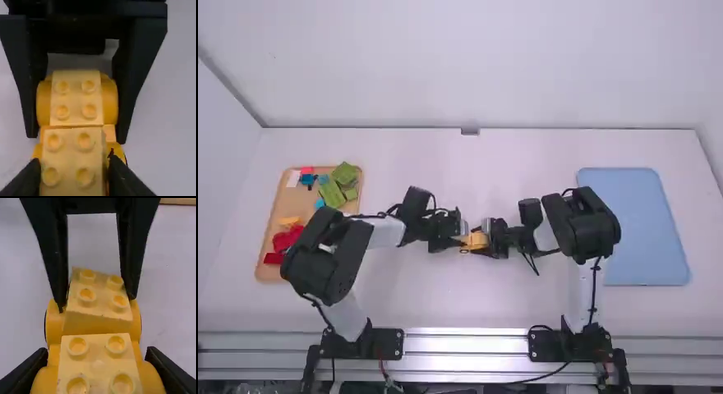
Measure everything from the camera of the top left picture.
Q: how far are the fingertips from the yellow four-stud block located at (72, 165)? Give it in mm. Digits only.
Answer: 11
